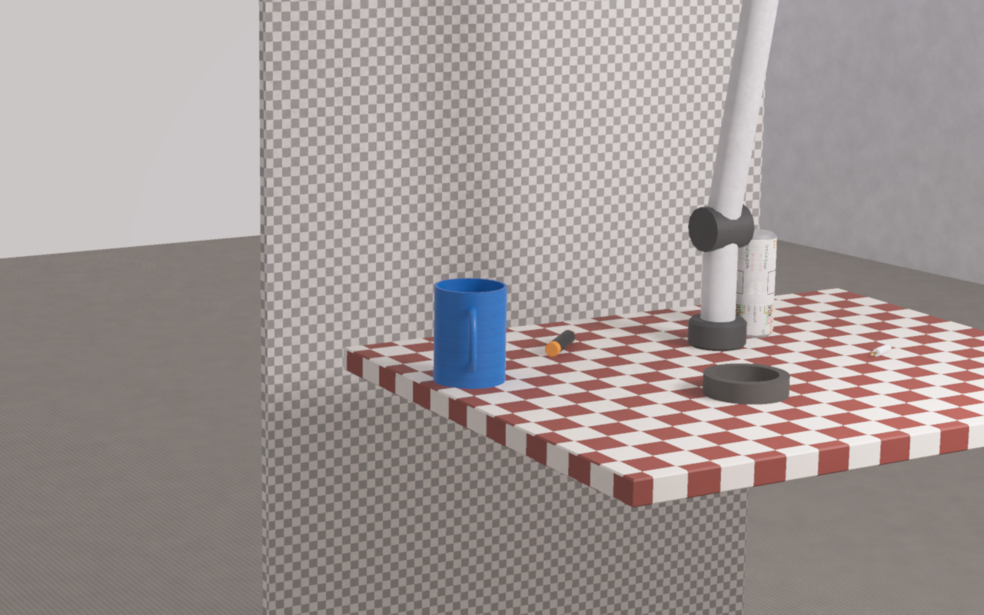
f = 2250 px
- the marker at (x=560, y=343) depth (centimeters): 278
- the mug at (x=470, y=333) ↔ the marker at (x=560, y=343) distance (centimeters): 24
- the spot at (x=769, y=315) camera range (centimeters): 289
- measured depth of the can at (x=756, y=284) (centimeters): 287
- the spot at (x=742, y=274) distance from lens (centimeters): 287
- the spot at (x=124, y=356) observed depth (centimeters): 575
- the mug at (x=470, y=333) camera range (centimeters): 257
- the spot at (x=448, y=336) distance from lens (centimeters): 261
